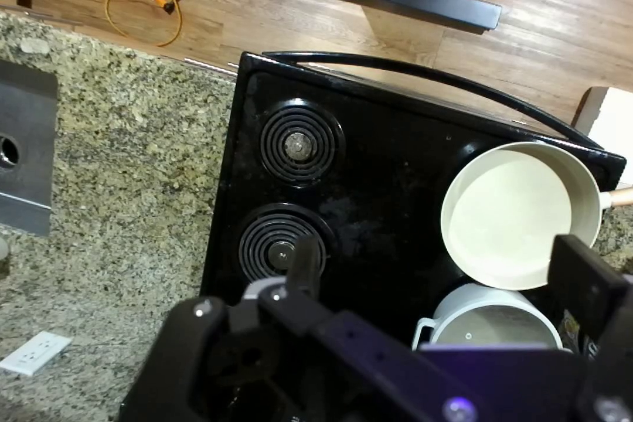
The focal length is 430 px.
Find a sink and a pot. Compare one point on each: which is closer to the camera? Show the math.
Sink: at (30, 117), depth ≈ 91.1 cm
Pot: at (493, 331), depth ≈ 81.6 cm
Compare the depths: 81.6 < 91.1
Answer: pot
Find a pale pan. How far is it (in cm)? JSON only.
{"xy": [511, 211], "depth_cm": 81.9}
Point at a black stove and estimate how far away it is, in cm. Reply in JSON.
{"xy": [388, 176], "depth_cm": 82.8}
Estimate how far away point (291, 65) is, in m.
0.788
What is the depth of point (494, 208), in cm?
81.9
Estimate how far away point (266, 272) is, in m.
0.897
